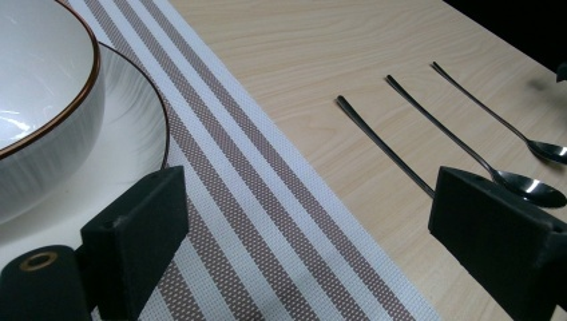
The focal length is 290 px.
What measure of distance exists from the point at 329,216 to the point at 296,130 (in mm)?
73

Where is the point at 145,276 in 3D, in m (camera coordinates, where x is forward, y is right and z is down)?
(0.069, -0.033, 0.028)

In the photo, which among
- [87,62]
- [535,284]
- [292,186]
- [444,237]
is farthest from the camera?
[292,186]

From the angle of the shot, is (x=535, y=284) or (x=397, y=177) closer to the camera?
(x=535, y=284)

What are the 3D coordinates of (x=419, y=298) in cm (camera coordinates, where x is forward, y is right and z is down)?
(16.7, 7.9, 8.0)

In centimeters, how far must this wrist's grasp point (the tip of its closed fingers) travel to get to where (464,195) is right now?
5.2

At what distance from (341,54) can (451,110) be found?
0.427ft

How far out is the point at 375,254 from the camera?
0.580 feet

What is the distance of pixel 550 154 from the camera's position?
0.934ft

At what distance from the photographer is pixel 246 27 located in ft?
0.971

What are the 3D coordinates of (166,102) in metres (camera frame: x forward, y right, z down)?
(0.207, -0.084, -0.042)

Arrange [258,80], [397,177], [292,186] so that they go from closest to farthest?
[292,186] < [397,177] < [258,80]

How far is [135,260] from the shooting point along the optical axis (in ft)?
0.213

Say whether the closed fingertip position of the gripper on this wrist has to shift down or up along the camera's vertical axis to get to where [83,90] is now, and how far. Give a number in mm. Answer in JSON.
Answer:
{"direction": "up", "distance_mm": 32}

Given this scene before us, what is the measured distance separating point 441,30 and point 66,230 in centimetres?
51.7

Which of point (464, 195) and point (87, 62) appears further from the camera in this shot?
point (87, 62)

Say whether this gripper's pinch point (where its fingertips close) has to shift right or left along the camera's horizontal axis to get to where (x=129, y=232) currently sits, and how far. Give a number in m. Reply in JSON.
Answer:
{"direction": "left", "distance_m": 0.043}

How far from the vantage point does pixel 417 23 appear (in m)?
0.431

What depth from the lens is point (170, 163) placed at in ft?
0.582

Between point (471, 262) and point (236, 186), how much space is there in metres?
0.129

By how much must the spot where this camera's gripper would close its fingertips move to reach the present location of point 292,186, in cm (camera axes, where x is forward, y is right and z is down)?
(7.7, -0.4, 0.9)

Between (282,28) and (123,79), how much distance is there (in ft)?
0.638

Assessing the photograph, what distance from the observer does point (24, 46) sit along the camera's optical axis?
0.418 feet

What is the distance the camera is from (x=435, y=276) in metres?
0.179

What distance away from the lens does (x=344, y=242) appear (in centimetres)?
17.6

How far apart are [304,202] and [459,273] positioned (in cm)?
11.0

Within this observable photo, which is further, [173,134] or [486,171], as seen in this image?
[486,171]
